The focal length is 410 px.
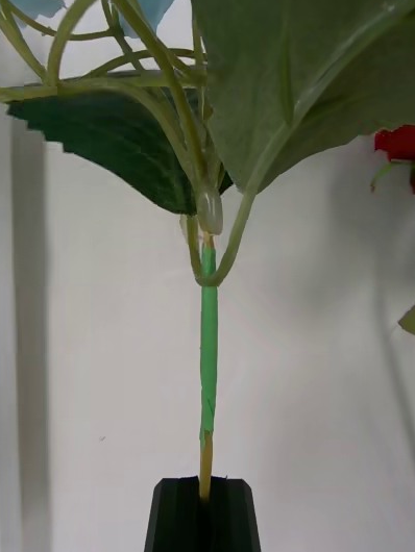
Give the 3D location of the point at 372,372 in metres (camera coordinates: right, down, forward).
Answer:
(0.103, 0.060, 0.253)

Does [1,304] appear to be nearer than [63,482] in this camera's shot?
Yes

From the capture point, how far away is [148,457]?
0.870ft

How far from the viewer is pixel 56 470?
269mm

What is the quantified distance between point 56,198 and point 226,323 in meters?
0.128

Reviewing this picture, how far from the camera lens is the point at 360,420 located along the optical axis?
0.842 ft

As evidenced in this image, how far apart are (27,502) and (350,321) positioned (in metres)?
0.247

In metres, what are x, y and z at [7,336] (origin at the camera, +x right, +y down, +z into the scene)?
(-0.114, 0.035, 0.231)

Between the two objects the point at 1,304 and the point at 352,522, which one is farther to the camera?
the point at 352,522

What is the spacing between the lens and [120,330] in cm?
25.5

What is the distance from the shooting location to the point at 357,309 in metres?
0.248

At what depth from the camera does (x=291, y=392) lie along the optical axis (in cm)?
25.6

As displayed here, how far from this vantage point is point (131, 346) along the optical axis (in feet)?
0.841

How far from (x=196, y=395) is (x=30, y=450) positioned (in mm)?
119

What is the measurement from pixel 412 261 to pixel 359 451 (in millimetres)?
125

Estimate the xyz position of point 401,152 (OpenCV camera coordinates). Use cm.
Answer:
(10.6, -6.7, 22.3)

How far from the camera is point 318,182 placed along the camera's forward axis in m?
0.240

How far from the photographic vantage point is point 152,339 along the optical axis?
255 millimetres

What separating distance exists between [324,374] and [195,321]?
0.287ft

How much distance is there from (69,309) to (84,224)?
0.054 meters
